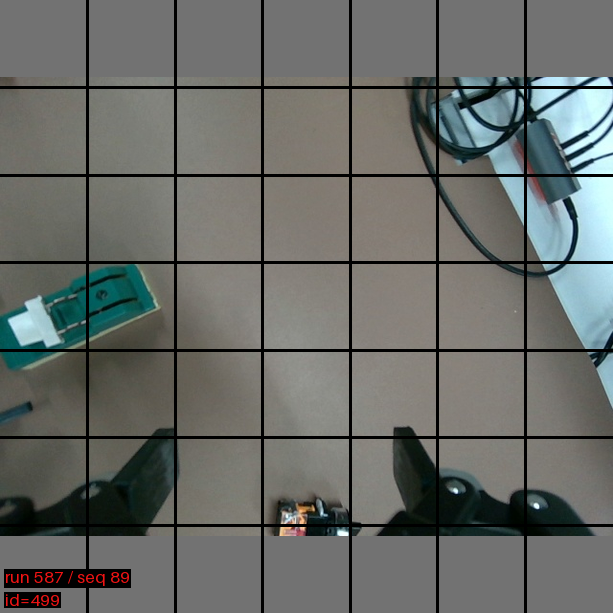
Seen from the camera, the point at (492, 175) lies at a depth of 16.9 inches.
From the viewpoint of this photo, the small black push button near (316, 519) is 12.8 inches away.
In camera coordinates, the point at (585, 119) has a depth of 18.4 inches.
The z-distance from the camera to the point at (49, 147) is 13.2 inches.
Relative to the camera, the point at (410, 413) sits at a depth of 15.1 inches.
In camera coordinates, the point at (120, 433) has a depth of 12.8 inches.
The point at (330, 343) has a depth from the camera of 14.7 inches.
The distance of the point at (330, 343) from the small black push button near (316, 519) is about 6.3 inches.
